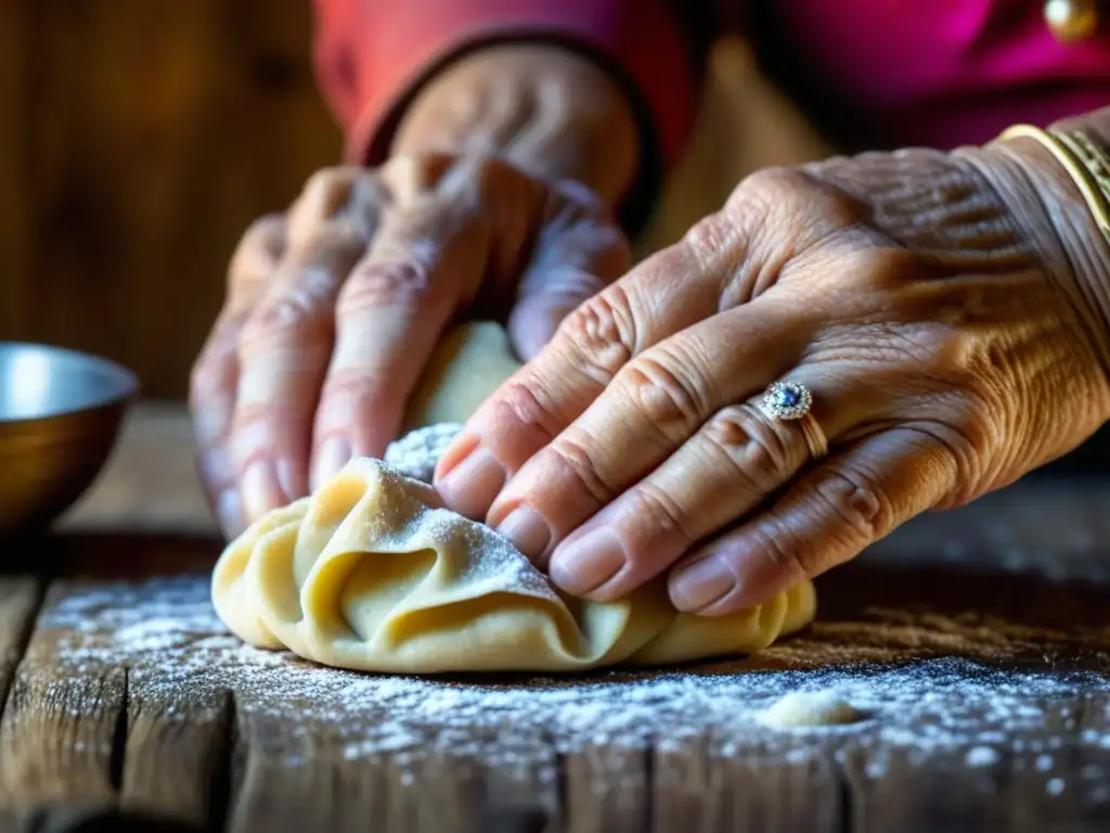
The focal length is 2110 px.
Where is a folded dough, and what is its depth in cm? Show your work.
Location: (448, 587)
Edges: (221, 555), (807, 622)
Size in the image = √((807 - 221)² + (622 - 555)²) = 590 px
True size ≈ 13.1 cm
Distance from the camera = focal length × true size / size in the image = 2110 × 13.1 / 590 = 46.8 cm
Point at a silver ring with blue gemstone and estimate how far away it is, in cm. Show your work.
Location: (796, 411)
Edges: (773, 383), (827, 452)
Size in the image = √((827 - 773)² + (452 - 383)²) = 88 px
True size ≈ 1.9 cm
Distance from the camera = focal length × true size / size in the image = 2110 × 1.9 / 88 = 45.6 cm
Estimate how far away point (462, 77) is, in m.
0.659
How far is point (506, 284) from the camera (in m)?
0.567
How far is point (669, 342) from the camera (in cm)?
47.4
